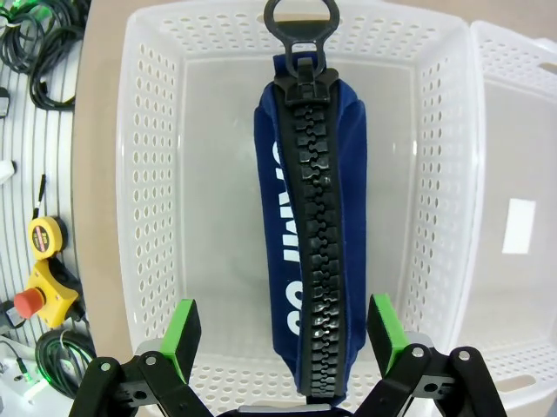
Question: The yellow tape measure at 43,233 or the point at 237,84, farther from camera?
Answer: the yellow tape measure at 43,233

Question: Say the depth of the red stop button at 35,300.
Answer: 33.8 cm

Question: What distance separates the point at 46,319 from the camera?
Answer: 36.5 cm

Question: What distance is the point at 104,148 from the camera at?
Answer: 24.5 cm

